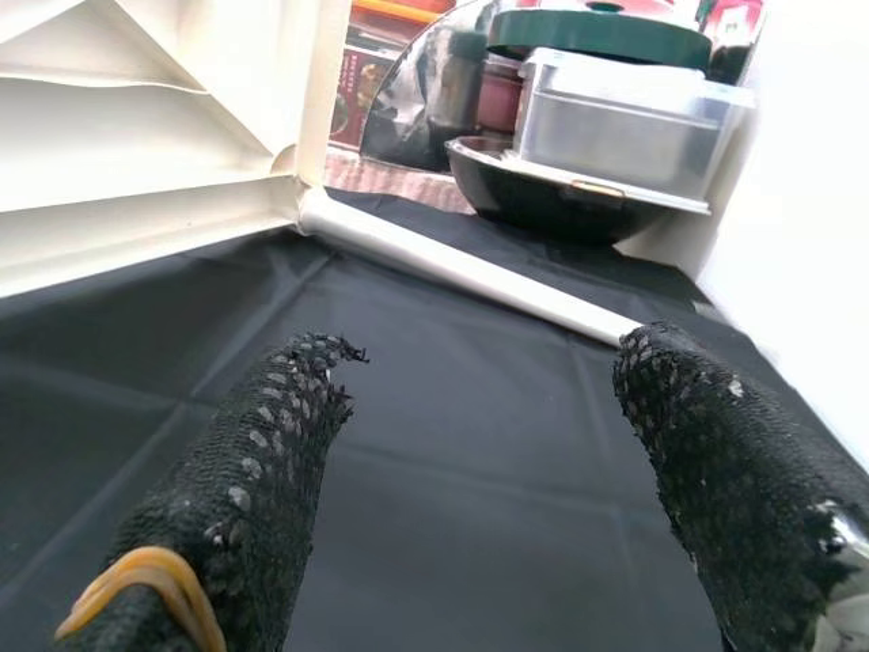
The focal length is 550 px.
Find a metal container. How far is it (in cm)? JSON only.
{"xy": [649, 128], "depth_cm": 69.3}
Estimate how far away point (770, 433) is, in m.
0.066
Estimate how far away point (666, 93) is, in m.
0.669
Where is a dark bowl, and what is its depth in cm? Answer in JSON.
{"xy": [577, 209], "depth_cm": 74.3}
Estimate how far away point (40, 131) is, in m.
0.291
